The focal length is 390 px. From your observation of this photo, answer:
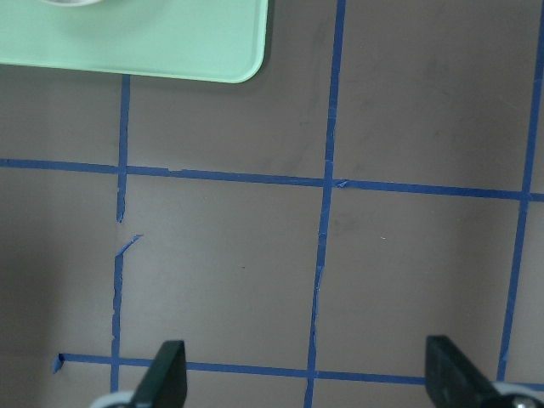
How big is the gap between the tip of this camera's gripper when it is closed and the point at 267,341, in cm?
34.8

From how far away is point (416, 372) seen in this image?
495mm

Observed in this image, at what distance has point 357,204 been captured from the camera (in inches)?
18.62

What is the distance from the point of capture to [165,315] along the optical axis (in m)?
0.49

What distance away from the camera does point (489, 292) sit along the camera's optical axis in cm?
48.4

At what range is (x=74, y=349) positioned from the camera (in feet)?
1.61

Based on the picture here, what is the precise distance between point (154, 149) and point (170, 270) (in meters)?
0.15

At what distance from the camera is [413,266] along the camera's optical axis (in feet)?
1.58

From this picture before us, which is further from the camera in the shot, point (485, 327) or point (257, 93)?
point (485, 327)

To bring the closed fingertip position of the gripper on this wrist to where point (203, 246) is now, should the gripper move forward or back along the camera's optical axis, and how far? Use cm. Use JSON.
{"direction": "forward", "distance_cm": 31.7}

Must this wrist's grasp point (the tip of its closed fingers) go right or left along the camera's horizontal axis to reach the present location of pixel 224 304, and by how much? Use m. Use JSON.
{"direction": "left", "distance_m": 0.072}

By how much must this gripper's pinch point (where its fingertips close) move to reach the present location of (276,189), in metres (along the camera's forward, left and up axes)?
(0.311, 0.008, 0.077)

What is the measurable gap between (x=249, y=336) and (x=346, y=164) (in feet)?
0.79

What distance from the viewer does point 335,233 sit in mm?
477

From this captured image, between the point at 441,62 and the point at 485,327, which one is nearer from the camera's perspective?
the point at 441,62

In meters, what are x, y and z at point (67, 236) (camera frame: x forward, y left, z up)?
(0.476, 0.248, -0.038)

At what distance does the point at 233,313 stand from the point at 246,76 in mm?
283

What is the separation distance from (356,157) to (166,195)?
231mm

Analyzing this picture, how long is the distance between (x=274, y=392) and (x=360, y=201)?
262mm

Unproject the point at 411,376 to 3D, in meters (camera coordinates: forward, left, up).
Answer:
(0.495, -0.174, -0.215)

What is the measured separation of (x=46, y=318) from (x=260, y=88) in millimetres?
384

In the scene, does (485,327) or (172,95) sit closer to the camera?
(172,95)

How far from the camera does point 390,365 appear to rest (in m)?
0.49

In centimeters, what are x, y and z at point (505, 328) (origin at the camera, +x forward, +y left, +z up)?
(48.9, -28.9, -15.3)

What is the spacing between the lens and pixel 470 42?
45.4cm
